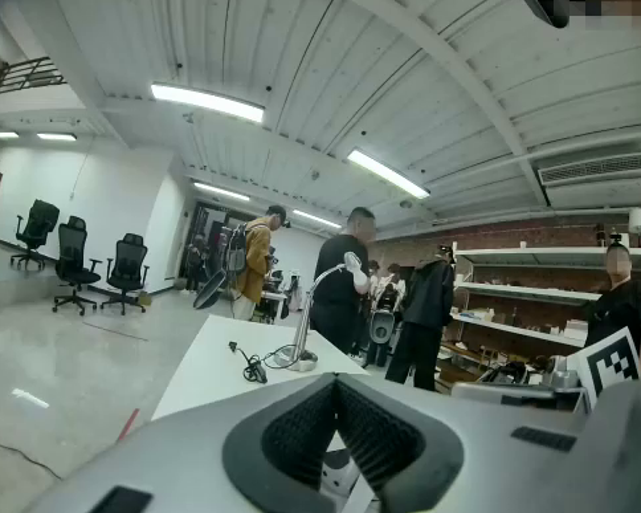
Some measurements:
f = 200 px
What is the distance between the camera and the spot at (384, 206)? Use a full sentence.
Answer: The spot at (384, 206) lies at roughly 3990 mm from the camera.
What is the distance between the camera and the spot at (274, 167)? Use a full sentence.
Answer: The spot at (274, 167) lies at roughly 3597 mm from the camera.
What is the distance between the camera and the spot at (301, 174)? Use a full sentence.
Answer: The spot at (301, 174) lies at roughly 3685 mm from the camera.
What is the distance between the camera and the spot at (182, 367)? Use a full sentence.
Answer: The spot at (182, 367) lies at roughly 415 mm from the camera.
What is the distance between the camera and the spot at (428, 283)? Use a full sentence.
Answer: The spot at (428, 283) lies at roughly 1715 mm from the camera.
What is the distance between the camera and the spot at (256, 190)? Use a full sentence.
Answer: The spot at (256, 190) lies at roughly 4535 mm from the camera.
